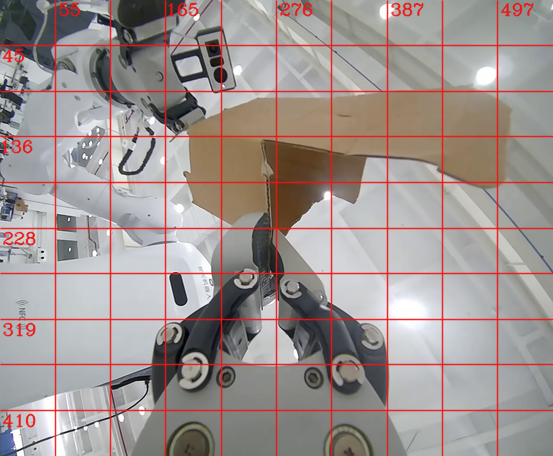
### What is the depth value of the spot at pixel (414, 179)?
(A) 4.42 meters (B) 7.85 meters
(A) 4.42 meters

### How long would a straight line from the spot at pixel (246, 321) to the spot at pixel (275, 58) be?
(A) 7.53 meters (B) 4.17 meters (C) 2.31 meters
(A) 7.53 meters

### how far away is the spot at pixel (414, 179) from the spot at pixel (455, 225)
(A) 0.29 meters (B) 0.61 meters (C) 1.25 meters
(C) 1.25 meters

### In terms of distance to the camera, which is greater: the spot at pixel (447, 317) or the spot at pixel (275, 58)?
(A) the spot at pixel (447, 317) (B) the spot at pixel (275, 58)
(B) the spot at pixel (275, 58)

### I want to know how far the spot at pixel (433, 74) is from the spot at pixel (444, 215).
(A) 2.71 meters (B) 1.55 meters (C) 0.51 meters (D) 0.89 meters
(A) 2.71 meters

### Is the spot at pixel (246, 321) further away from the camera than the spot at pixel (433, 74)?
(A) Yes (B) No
(B) No

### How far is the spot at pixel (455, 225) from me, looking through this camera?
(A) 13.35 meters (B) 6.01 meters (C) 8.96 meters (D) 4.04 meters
(D) 4.04 meters

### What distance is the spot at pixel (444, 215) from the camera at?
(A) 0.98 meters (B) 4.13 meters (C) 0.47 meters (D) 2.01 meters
(B) 4.13 meters

